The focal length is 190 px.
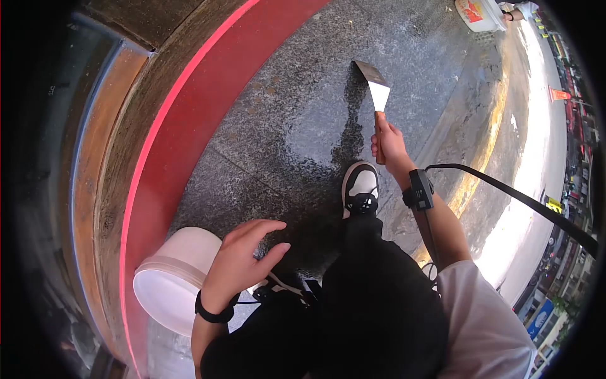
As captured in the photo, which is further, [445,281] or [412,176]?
[412,176]

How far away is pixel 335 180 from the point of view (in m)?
0.507

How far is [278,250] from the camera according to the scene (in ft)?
0.826

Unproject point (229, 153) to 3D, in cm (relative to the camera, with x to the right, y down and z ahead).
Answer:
(-19.4, -8.9, 43.6)

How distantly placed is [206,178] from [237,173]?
8.3cm

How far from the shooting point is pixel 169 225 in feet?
1.469

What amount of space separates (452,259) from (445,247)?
25 mm

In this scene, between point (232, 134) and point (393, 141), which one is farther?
point (232, 134)

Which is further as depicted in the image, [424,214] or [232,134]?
[232,134]

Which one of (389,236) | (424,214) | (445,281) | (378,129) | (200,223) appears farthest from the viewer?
(389,236)

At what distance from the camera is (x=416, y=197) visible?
0.291m

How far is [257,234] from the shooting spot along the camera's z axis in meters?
0.238

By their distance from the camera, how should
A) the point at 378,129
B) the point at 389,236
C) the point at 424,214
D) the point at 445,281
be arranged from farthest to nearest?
the point at 389,236 → the point at 378,129 → the point at 424,214 → the point at 445,281

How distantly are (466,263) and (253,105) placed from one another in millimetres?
523

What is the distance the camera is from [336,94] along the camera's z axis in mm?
442

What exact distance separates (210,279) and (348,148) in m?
0.426

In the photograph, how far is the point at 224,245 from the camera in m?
0.230

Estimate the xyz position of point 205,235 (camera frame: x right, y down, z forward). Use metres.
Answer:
(-0.270, 0.117, 0.445)

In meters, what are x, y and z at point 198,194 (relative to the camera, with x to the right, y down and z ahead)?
(-0.286, 0.011, 0.444)

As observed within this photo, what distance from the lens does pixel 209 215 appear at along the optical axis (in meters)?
0.466

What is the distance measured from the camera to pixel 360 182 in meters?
0.458

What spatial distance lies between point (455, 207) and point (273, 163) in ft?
3.002

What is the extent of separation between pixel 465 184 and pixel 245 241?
41.39 inches
